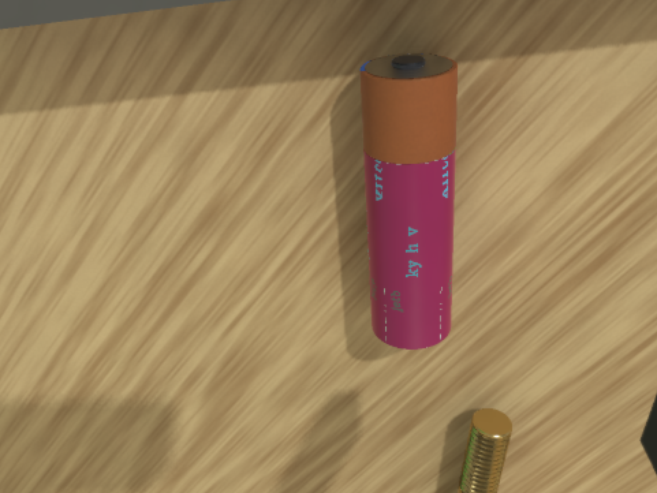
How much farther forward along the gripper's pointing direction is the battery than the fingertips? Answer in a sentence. To be level with the battery, the gripper must still advance 6.6 centimetres.
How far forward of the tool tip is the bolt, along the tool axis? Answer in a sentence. Along where the gripper points, the separation between its tips and the bolt is 6.5 centimetres.
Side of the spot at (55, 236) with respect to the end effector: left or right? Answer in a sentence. For alignment with the spot at (55, 236), the direction of travel is left.
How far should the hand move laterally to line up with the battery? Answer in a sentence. The side offset from the fingertips to the battery works out to 2.8 centimetres right.
